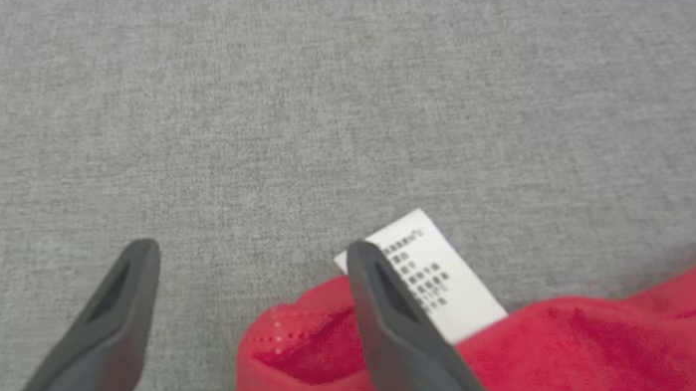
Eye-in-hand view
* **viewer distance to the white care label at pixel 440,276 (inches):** 4.7
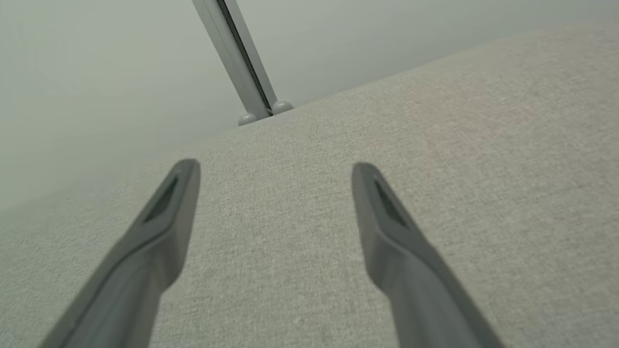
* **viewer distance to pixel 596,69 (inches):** 12.1
